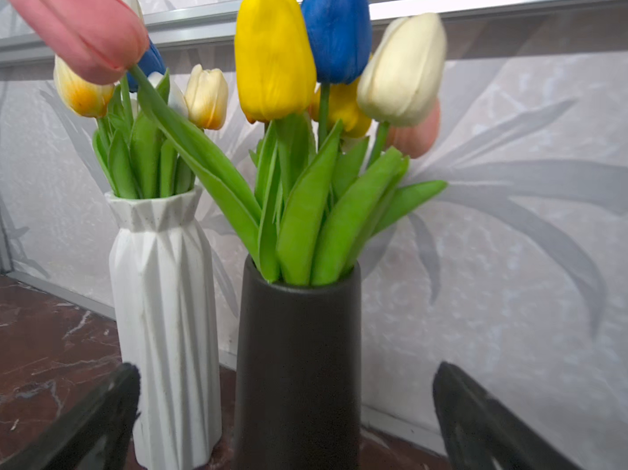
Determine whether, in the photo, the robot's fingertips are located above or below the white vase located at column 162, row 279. below
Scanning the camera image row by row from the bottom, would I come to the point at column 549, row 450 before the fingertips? yes
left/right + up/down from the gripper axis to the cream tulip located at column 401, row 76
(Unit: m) 0.052 to the right, 0.077 up
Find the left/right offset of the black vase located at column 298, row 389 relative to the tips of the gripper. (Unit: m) 0.010 to the right
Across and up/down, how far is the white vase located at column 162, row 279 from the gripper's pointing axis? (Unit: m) 0.087 to the left, 0.057 down
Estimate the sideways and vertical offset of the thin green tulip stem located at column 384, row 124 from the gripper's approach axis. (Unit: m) 0.050 to the right, 0.056 up
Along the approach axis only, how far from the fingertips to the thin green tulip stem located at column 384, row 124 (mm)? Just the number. 83
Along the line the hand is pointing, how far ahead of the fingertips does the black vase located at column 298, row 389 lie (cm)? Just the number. 4.6
